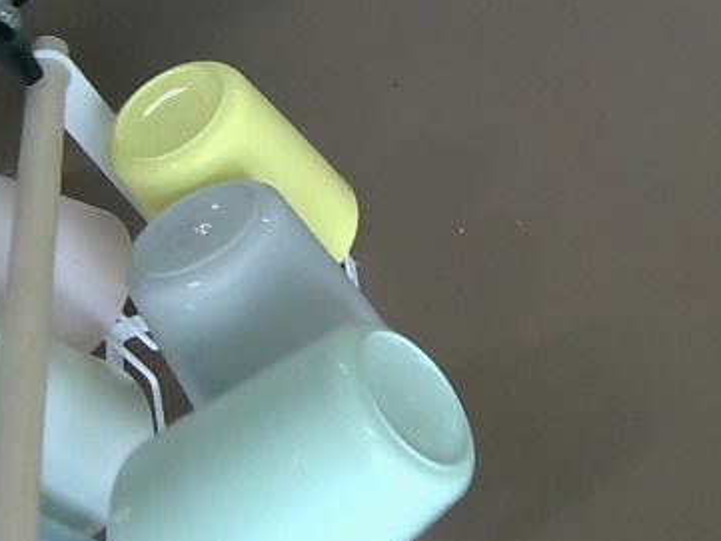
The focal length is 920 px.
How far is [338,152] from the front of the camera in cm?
53.0

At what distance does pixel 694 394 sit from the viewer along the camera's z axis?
1.249 ft

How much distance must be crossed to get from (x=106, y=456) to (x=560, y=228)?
0.771ft

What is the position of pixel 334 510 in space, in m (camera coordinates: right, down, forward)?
(-0.006, 0.061, 0.244)

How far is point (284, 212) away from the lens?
30.1 centimetres

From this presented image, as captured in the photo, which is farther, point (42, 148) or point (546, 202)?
point (546, 202)

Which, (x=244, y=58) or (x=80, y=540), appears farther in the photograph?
(x=244, y=58)

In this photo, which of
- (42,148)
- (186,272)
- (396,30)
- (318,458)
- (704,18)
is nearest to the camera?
(318,458)

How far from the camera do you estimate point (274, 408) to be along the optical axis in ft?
0.83

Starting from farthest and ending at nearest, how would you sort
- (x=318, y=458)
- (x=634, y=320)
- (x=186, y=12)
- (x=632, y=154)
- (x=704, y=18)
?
(x=186, y=12) → (x=704, y=18) → (x=632, y=154) → (x=634, y=320) → (x=318, y=458)

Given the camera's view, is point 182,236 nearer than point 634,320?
Yes

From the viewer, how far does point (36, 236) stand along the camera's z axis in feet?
1.00

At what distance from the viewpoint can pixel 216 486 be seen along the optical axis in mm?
253

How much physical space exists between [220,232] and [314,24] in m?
0.34

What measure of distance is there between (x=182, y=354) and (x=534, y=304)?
0.622ft

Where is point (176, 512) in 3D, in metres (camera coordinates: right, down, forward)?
(-0.048, 0.064, 0.256)

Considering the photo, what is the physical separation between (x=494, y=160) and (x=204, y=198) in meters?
0.22

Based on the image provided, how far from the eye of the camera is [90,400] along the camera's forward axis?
327 millimetres

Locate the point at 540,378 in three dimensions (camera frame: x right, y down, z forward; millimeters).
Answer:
(80, 48, 410)

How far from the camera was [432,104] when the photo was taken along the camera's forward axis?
0.53 metres

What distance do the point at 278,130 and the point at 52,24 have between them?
43.0 cm

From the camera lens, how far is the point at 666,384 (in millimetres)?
387
